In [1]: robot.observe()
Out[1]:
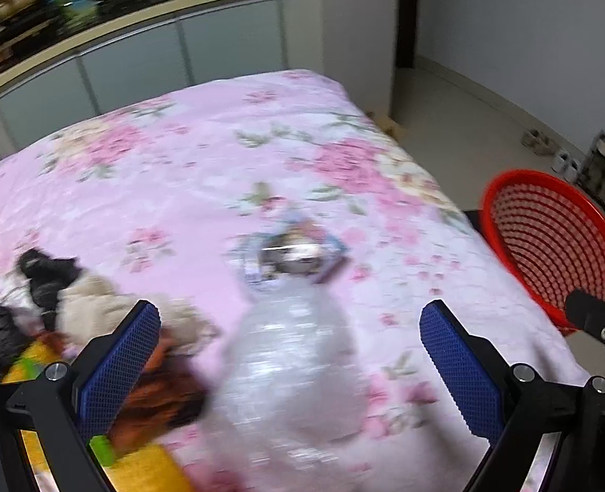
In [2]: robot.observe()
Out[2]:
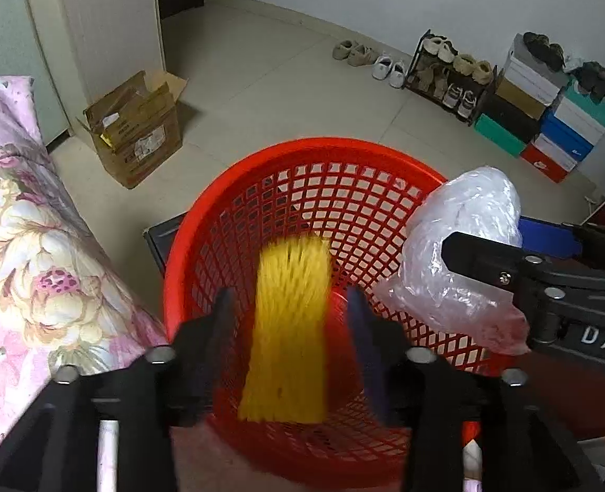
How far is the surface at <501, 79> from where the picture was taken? In this image, the depth of the surface at <501, 79> is roughly 45.1 inches.
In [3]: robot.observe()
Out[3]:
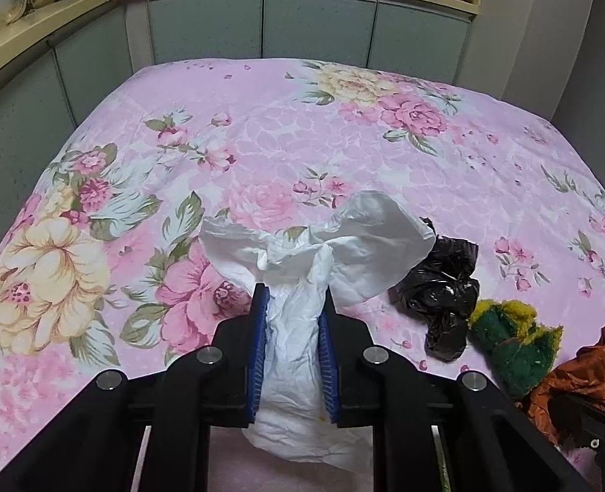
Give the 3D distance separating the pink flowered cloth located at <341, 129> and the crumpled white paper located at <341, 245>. In the real scene, the pink flowered cloth located at <341, 129> and the crumpled white paper located at <341, 245> are separated by 7.9 inches, point to point.
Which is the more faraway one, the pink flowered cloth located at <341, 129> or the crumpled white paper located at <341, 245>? Of the pink flowered cloth located at <341, 129> and the crumpled white paper located at <341, 245>, the one sitting further away is the pink flowered cloth.
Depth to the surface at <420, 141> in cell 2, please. Seen from the camera, the surface at <420, 141> in cell 2 lies at a depth of 48.6 inches.
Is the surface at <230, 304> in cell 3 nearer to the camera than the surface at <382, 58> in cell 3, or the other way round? Weighing the surface at <382, 58> in cell 3 against the surface at <230, 304> in cell 3 for camera distance, the nearer is the surface at <230, 304> in cell 3.
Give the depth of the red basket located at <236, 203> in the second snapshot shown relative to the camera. The camera sees the red basket located at <236, 203> in the second snapshot shown at a depth of 7.7 inches.
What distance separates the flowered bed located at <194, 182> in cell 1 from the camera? From where the picture was taken, the flowered bed located at <194, 182> in cell 1 is about 11.8 inches away.
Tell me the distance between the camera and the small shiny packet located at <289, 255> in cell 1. The z-distance from the camera to the small shiny packet located at <289, 255> in cell 1 is 8.4 inches.
